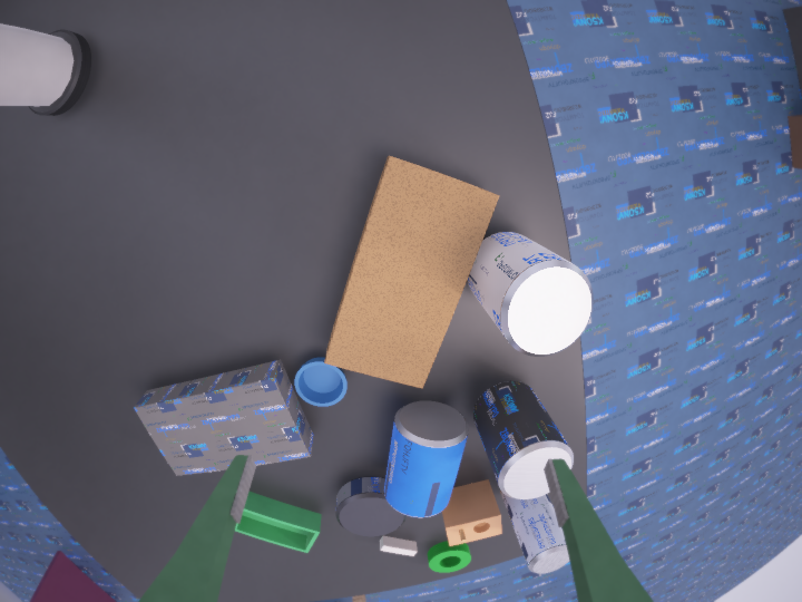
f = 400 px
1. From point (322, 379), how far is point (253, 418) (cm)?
Approximately 8.0cm.
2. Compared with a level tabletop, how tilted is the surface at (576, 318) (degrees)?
Approximately 0°.
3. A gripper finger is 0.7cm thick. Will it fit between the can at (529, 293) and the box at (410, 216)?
No.
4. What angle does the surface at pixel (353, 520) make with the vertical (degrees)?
Approximately 90°.
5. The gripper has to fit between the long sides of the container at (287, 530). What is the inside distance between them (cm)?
Approximately 4.5cm.
